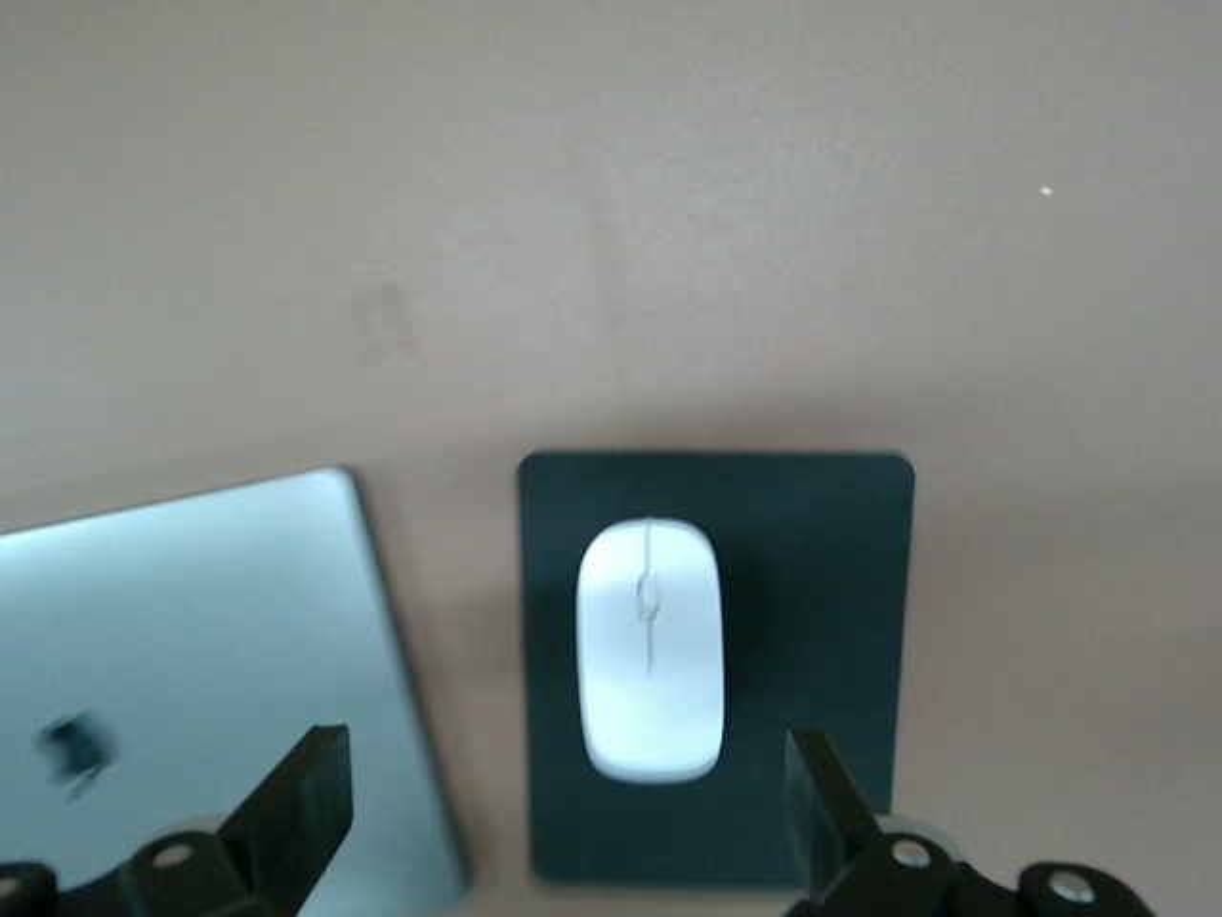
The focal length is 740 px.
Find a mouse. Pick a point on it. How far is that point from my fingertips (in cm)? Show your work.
Where the fingertips would meet: pixel (570, 746), depth ≈ 16.4 cm
Mouse: pixel (652, 669), depth ≈ 29.8 cm
Forward = object depth - fingertip depth = 29.8 - 16.4 = 13.4 cm
Right of the fingertips ≈ 2.4 cm
Down from the fingertips ≈ 1.9 cm
Distance = sqrt(forward^2 + right^2 + down^2) = sqrt(13.4^2 + 2.4^2 + 1.9^2) = 13.7 cm
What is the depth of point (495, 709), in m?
0.33
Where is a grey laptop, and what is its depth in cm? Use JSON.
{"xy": [180, 635], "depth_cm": 31.6}
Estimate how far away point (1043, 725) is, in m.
0.32
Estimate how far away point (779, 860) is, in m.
0.34
